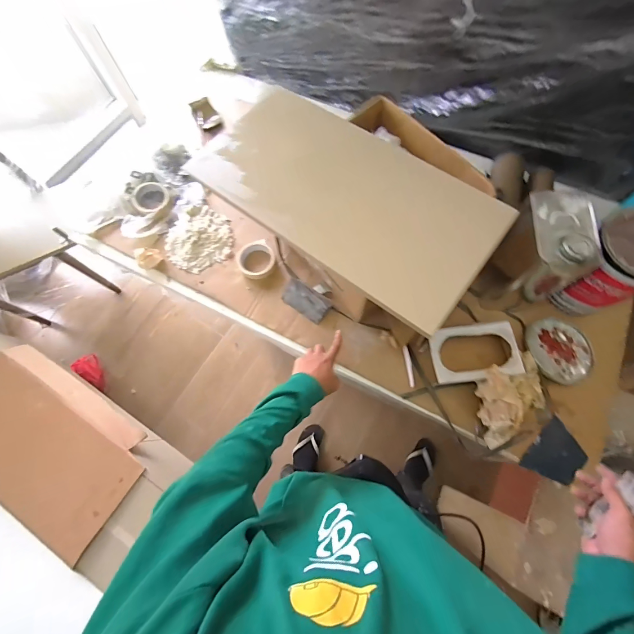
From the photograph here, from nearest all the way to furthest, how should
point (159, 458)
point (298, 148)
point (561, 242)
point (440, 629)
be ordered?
point (440, 629) < point (561, 242) < point (298, 148) < point (159, 458)

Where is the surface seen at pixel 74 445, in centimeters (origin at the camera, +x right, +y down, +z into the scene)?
(-70.3, 37.1, 93.7)

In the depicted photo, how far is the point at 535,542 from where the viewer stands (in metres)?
0.787

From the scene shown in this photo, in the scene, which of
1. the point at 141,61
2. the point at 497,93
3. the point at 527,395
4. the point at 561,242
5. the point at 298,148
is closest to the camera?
the point at 561,242

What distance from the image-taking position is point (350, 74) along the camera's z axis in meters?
0.939

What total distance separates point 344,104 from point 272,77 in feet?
0.879

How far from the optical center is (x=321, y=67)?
0.948m

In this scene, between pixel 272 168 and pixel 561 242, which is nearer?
pixel 561 242

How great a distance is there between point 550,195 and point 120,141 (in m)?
2.273

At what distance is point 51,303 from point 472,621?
2.017 meters

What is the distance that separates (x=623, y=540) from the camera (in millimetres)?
446

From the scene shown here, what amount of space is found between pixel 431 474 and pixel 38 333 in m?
1.913

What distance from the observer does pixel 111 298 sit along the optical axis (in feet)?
5.399

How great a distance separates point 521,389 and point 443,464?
2.829 feet

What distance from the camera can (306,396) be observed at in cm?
54.2

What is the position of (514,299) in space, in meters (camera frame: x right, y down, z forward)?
(0.475, -0.043, 0.775)

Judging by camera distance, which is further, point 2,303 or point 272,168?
point 2,303

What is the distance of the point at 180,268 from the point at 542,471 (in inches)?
37.36

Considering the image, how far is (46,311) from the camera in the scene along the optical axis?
1683 mm

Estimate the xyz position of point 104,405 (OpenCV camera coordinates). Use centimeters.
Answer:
(-71.0, 29.4, 107.9)

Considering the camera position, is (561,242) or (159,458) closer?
(561,242)

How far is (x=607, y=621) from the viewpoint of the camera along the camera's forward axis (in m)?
0.395

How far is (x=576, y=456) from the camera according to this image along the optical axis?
0.678 m
